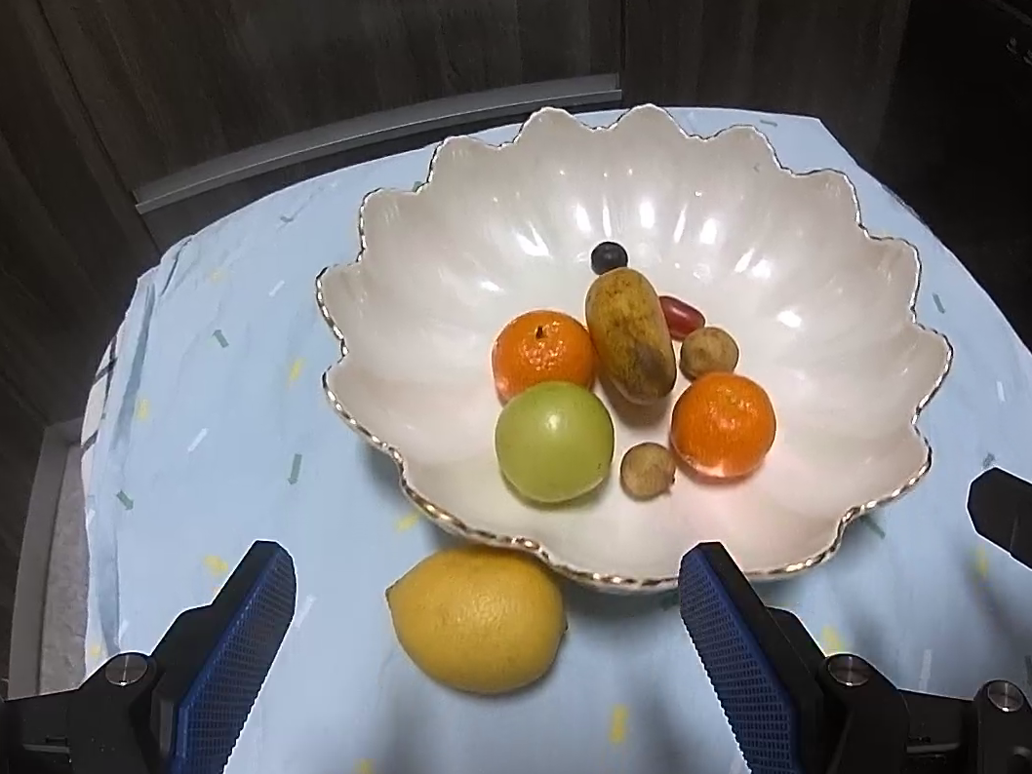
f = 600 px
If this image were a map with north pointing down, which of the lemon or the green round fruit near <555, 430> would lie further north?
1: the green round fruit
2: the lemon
2
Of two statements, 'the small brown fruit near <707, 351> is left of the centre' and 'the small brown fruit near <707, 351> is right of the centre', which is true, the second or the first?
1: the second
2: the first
1
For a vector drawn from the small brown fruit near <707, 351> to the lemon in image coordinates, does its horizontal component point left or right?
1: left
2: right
1
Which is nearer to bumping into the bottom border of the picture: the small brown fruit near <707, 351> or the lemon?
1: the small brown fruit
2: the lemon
2
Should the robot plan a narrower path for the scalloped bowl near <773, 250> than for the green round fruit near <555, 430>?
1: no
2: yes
1
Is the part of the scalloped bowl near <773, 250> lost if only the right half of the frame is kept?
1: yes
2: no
2
